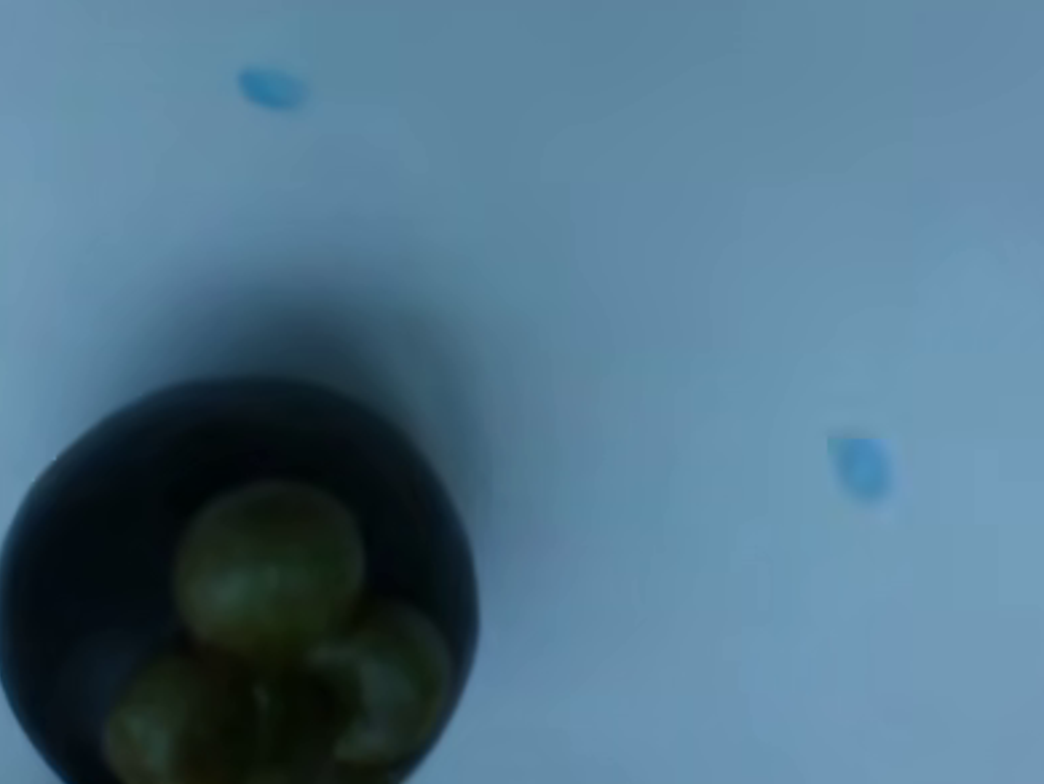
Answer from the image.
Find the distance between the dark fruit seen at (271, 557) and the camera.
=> 19.1 cm.
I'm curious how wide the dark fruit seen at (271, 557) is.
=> 2.2 cm.
